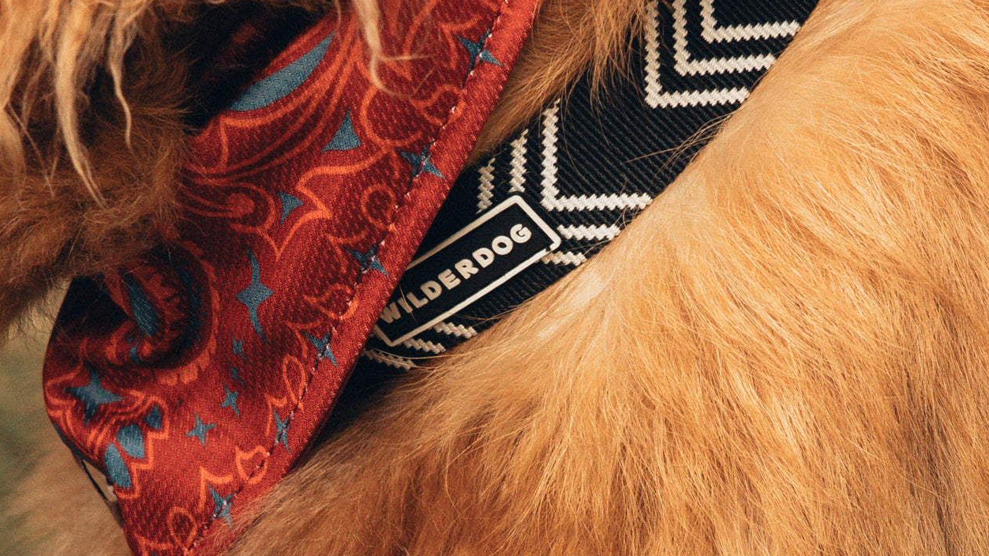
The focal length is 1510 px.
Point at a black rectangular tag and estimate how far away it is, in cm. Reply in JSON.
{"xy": [465, 269], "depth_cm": 25.9}
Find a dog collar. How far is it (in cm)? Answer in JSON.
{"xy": [661, 79], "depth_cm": 25.3}
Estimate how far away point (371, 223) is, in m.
0.251
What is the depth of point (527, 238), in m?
0.255
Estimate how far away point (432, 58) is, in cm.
24.6
